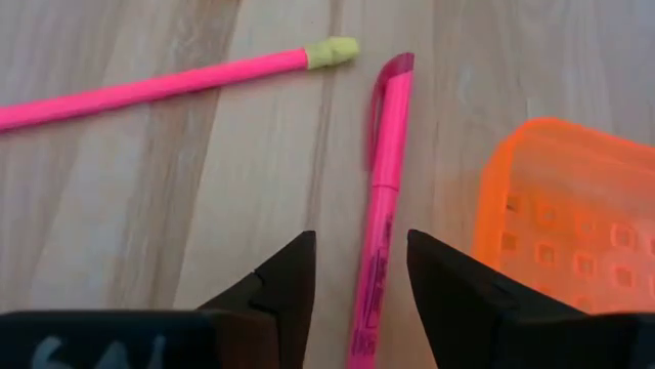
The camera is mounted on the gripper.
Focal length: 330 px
Q1. Measure how far the spot at (220,298) and the spot at (462,135) are from each other. (in millimetres)
A1. 117

Q2. Using depth, how far is the spot at (606,157) from the spot at (483,200) (millimetres)?
A2. 53

Q3. Depth-wise, how much farther is the spot at (1,146) than the spot at (220,298) (millimetres)?
A3. 51

